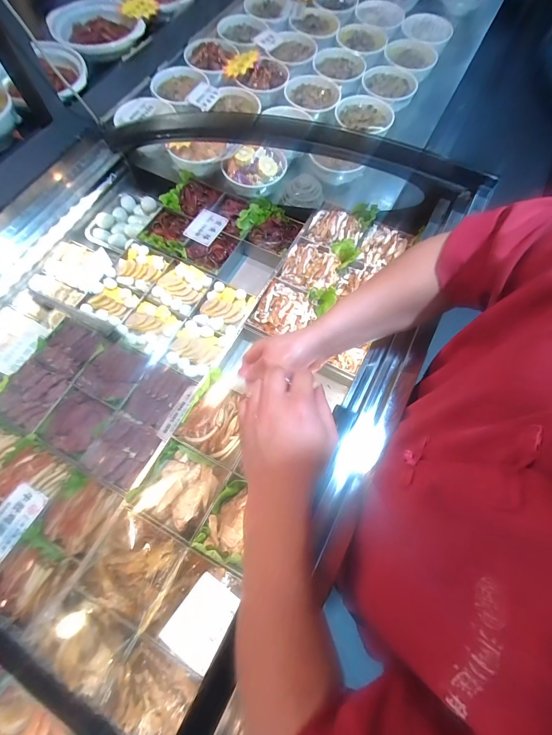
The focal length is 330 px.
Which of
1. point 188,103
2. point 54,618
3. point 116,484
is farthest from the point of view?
point 188,103

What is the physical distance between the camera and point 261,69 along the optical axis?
105.9 cm

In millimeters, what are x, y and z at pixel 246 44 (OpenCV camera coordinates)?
(-103, -1128, 1143)

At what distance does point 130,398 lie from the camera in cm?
68.2

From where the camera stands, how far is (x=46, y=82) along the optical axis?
778 mm

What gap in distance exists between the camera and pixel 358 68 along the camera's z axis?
1127 mm

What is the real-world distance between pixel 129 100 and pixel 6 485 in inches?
42.89

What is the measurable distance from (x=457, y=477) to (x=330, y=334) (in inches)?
8.66

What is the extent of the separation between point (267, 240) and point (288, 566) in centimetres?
76.8

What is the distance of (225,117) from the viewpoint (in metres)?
0.71

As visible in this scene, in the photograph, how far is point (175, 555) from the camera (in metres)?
0.50

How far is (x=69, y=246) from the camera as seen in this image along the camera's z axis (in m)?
0.94

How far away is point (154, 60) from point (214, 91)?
7.85 inches

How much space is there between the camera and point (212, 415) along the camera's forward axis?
0.57 meters

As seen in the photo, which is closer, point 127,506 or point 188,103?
point 127,506

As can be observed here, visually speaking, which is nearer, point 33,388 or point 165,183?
point 33,388

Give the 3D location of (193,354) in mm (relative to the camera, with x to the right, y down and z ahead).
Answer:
(-179, -27, 715)

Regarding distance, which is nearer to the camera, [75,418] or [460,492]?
[460,492]

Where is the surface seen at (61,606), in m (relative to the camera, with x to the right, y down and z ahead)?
(-0.309, 0.344, 0.471)

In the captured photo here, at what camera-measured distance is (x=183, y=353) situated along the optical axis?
0.72 meters

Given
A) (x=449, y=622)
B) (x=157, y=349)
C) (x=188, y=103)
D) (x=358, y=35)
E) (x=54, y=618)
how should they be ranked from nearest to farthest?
(x=449, y=622) → (x=54, y=618) → (x=157, y=349) → (x=188, y=103) → (x=358, y=35)

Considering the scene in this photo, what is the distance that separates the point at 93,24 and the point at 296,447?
58.35 inches

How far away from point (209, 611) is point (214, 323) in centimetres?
53.2
